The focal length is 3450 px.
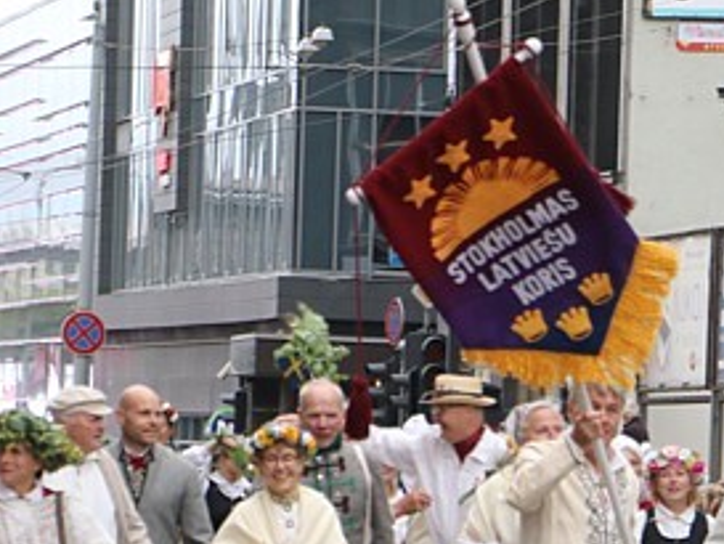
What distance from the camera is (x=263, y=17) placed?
62948 mm

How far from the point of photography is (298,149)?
6114 centimetres

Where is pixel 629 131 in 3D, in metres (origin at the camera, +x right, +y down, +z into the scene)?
(3.57, -1.88, 46.03)

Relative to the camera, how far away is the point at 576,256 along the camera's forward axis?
1235 cm

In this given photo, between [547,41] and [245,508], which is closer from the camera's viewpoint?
[245,508]

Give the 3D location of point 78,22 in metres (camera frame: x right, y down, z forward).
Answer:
(-6.38, -5.60, 77.86)

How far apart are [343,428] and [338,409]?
23 centimetres

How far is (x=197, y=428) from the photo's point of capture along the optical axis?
220 ft

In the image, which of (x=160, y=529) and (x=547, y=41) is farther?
(x=547, y=41)

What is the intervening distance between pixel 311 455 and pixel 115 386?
58778 millimetres

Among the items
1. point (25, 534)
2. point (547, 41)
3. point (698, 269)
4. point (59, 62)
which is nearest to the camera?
point (25, 534)

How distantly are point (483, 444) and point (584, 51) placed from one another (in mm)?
32308

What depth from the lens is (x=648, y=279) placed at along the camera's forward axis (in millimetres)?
12379

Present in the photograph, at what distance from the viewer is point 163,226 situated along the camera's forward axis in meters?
70.1

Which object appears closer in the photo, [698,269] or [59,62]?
[698,269]

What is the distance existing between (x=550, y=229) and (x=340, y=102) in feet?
161

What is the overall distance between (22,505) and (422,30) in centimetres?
4841

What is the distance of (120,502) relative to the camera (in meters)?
14.8

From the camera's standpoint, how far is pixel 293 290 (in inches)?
2367

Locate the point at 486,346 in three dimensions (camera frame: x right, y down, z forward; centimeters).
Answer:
(45, 27, 1230)

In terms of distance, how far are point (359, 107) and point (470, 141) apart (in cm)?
4887

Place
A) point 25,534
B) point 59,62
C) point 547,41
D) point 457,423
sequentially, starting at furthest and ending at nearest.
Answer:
point 59,62
point 547,41
point 457,423
point 25,534

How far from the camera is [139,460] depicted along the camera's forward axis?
52.4 feet
